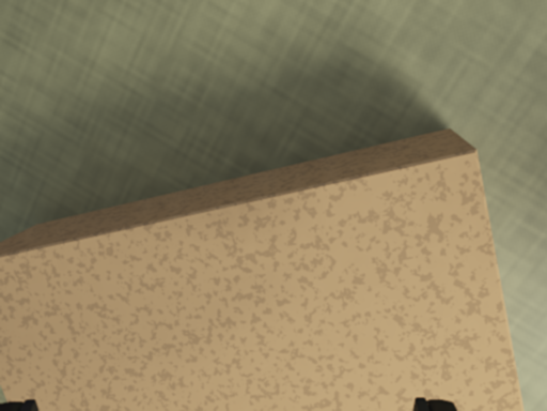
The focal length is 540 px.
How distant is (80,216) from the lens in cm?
24.3

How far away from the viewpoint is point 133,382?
20.3 centimetres

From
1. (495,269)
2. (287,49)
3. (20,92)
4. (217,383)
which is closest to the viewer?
(495,269)

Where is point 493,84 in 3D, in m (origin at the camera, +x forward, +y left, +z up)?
(0.209, -0.084, 0.047)

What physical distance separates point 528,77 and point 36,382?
0.729ft

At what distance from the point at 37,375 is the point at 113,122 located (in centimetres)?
10.8

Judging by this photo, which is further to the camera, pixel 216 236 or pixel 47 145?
pixel 47 145

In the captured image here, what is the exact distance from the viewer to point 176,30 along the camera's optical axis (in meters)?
0.224

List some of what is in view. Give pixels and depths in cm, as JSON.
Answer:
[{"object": "box", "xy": [269, 293], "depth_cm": 18.5}]

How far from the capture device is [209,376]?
197 millimetres

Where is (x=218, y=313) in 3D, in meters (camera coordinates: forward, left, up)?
(0.190, 0.019, -0.038)

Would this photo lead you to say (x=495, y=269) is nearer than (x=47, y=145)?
Yes

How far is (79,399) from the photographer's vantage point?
8.24 inches

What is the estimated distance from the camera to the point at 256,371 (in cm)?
19.3

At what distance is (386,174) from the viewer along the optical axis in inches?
6.62

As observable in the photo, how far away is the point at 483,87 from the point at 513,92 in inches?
0.45

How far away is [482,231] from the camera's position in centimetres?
16.8

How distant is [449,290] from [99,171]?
158 millimetres
